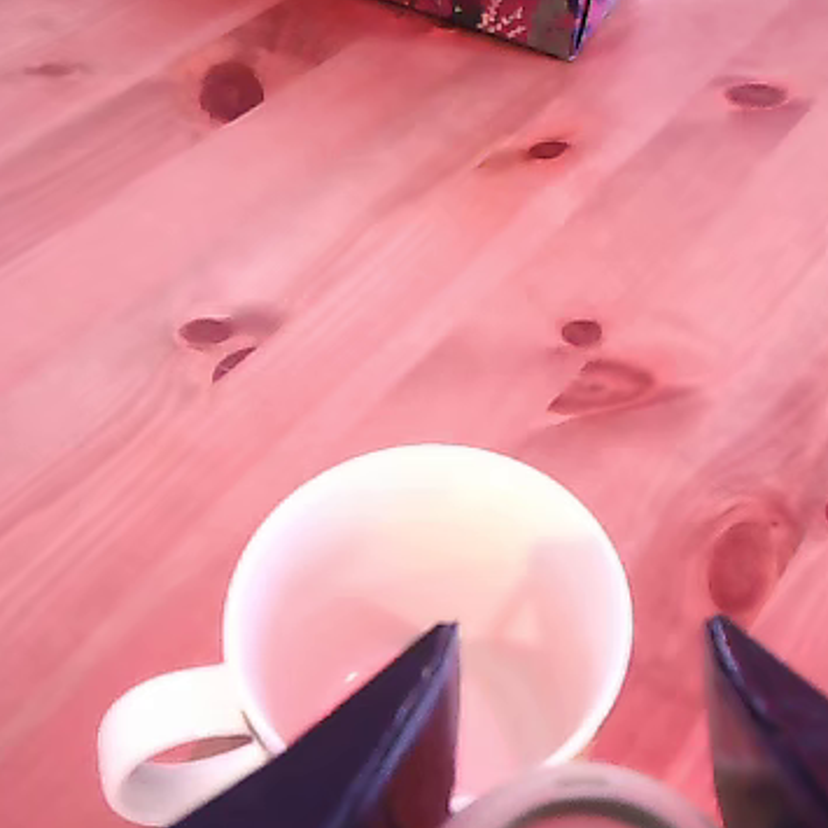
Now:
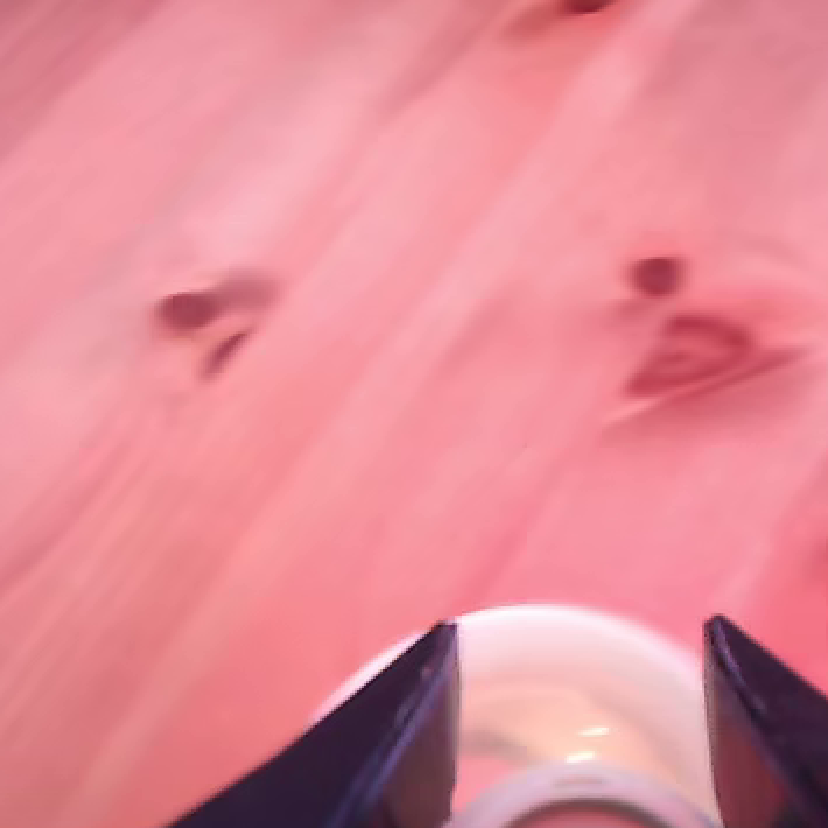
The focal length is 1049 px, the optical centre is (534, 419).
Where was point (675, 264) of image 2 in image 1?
[596, 326]
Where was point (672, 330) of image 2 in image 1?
[590, 369]
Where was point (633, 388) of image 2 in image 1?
[555, 406]
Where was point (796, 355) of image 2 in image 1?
[686, 393]
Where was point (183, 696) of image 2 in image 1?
[167, 594]
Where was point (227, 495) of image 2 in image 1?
[221, 457]
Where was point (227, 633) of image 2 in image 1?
[209, 553]
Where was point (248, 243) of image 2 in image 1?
[261, 289]
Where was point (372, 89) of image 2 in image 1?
[370, 196]
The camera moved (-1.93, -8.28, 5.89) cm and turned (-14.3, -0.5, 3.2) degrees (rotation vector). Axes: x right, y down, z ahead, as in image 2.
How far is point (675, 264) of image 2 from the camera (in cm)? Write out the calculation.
Match in image 1: (596, 326)
Lens distortion: small
With the camera's turn undone = (596, 326) rotated by (14.3, 0.5, -3.2) degrees = (596, 46)
Disparity in y = 46 - 264 = -218 px
Pixels from centre = 46 - 419 = -373 px
Depth = (focal length · move down - pixels from centre · move ahead) / disparity = (1049 · (-8.28) - (-373) · 5.89) / (-218) = (-8685.72 - (-2196.97)) / (-218) = -6488.75 / (-218) = 29.8 cm
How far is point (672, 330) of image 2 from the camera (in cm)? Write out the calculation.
Match in image 1: (590, 369)
Lens distortion: small
With the camera's turn undone = (590, 369) rotated by (14.3, 0.5, -3.2) degrees = (591, 94)
Disparity in y = 94 - 330 = -236 px
Pixels from centre = 94 - 419 = -325 px
Depth = (focal length · move down - pixels from centre · move ahead) / disparity = (1049 · (-8.28) - (-325) · 5.89) / (-236) = (-8685.72 - (-1914.25)) / (-236) = -6771.47 / (-236) = 28.7 cm
